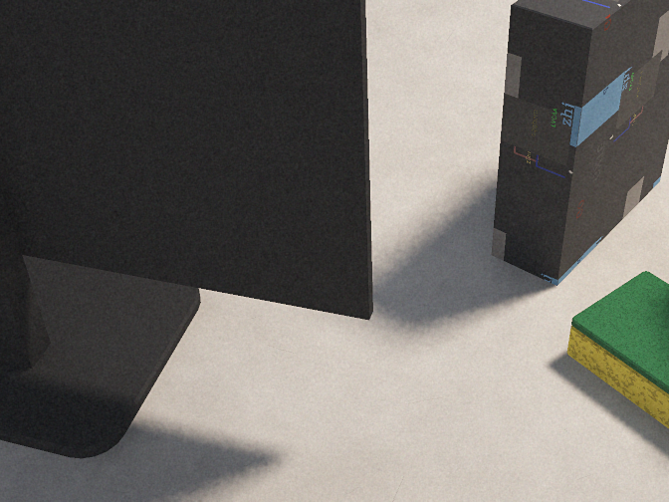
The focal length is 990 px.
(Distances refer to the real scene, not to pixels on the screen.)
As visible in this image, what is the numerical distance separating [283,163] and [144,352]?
0.217 m

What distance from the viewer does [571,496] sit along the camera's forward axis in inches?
22.95

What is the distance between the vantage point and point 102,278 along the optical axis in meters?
0.733

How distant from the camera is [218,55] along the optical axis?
0.487m

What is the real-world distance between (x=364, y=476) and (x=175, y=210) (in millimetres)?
196

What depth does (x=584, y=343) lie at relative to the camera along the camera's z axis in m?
0.646

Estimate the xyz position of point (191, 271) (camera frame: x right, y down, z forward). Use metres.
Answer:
(-0.086, 0.012, 0.594)

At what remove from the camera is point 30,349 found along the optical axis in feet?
2.160

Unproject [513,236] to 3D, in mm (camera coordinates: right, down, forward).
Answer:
(129, -10, 722)

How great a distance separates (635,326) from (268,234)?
251mm

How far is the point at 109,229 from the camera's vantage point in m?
0.593

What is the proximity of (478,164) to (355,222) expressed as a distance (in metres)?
0.332

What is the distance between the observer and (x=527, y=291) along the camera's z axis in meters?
0.717

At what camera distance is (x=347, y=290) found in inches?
22.21

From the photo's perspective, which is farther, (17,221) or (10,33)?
(17,221)
